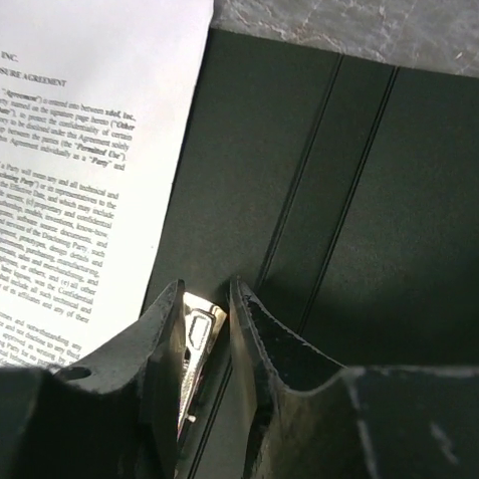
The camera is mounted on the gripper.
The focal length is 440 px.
(1) Does the extended centerline of the gripper come within 1.2 centimetres of the metal clip? (yes/no)
Solution: no
(2) how far away is the metal clip from the camera in this shot
Report lengths in centimetres. Round it. Write numbers in words.
Solution: seventeen centimetres
